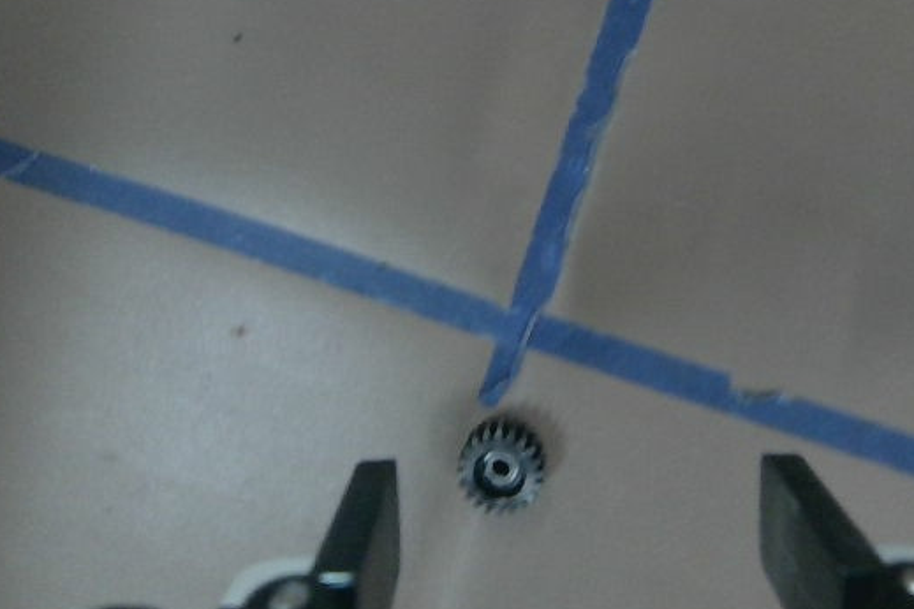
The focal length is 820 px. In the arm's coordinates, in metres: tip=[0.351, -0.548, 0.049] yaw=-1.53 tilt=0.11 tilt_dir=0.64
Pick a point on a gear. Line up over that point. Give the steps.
Gear: pixel (502, 453)
Where the gripper would land: (575, 414)
Error right in the image: about -0.019 m
Error up in the image: about -0.010 m
Image right, in the arm's axes = (cos(yaw), sin(yaw)) = (cos(-1.53), sin(-1.53)) = (0.041, -0.999)
Image up, in the arm's axes = (-sin(yaw), cos(yaw)) = (0.999, 0.041)
Move = error right * image right + error up * image up = -0.019 * (0.041, -0.999) + (-0.010) * (0.999, 0.041) = (-0.011, 0.019) m
Goal = tip + move = (0.351, -0.548) + (-0.011, 0.019) = (0.340, -0.529) m
Distance to move = sqrt((-0.011)^2 + 0.019^2) = 0.022 m
Lined up before moving (within 0.02 m)? 0.022 >= 0.02, so no
